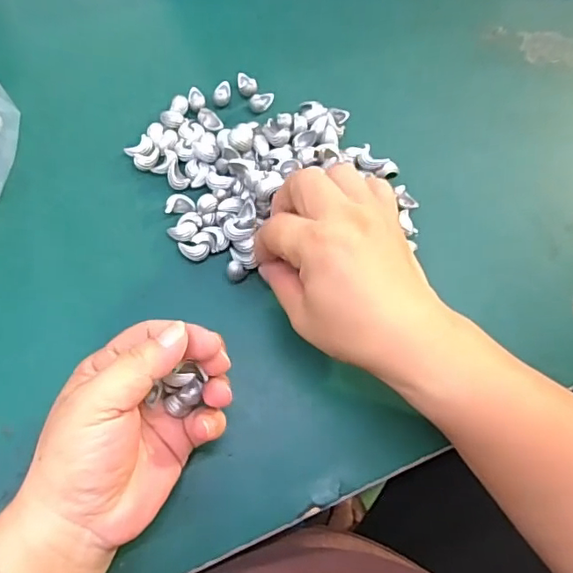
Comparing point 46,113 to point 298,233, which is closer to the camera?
point 298,233

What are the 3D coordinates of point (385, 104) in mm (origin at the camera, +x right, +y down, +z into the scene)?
(72, -136, 401)

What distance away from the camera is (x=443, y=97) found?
41.1cm

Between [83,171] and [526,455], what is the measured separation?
0.31 meters

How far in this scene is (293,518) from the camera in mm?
292

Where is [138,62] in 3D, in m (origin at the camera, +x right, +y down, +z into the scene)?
(-0.116, -0.175, 0.391)

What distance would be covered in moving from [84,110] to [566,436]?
35.5cm

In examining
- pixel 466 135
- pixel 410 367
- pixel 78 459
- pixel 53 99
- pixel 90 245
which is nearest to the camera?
pixel 78 459

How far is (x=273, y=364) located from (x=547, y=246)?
0.20 metres

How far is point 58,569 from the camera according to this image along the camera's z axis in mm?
217

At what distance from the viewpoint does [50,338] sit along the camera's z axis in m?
0.30

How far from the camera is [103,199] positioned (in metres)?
0.34

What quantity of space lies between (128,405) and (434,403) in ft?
0.48

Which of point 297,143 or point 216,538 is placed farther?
point 297,143

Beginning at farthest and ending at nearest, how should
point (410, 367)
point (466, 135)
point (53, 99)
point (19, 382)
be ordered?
point (466, 135) → point (53, 99) → point (19, 382) → point (410, 367)

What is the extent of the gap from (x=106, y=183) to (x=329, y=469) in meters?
0.23

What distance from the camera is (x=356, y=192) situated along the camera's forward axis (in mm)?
285

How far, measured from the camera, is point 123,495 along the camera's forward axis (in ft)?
0.76

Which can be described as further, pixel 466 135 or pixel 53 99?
pixel 466 135

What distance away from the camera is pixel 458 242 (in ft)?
1.22

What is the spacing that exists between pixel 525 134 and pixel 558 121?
0.03 m

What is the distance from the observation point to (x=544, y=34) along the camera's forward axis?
1.445 ft

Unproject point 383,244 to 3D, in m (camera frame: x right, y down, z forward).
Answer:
(0.047, -0.021, 0.271)
